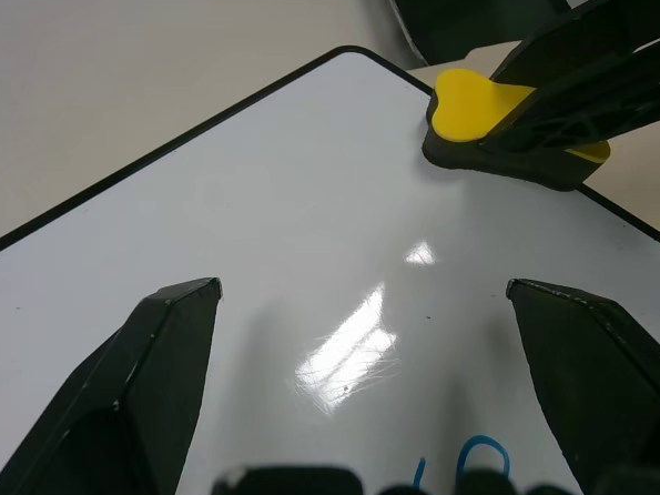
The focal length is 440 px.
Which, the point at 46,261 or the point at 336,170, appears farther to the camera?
the point at 336,170

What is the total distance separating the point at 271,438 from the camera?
0.376 ft

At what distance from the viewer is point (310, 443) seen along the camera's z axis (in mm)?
115

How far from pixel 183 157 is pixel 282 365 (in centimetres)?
9.2

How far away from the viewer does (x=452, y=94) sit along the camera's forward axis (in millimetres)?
174

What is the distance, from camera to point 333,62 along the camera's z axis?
8.62 inches

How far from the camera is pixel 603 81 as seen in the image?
0.126 m

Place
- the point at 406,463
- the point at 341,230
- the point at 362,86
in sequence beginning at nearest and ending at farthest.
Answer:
1. the point at 406,463
2. the point at 341,230
3. the point at 362,86

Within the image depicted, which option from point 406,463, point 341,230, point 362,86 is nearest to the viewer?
point 406,463

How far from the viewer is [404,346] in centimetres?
13.2

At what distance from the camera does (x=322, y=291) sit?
0.142 meters

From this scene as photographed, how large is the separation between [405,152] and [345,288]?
74mm

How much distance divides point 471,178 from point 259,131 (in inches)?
3.56

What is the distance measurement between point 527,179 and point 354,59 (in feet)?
0.343

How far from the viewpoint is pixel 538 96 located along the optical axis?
0.143 metres

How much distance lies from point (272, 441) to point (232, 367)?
0.078ft

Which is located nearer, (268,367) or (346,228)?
(268,367)

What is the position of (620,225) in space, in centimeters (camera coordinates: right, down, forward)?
(11.5, -0.9, 17.1)

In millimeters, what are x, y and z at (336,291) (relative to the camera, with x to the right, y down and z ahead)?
(2, 14, 143)

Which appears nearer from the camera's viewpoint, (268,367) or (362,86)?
(268,367)

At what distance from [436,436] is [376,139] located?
123 millimetres

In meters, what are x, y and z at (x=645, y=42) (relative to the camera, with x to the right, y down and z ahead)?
(0.108, -0.070, 0.149)

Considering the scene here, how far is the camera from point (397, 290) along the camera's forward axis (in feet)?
0.474
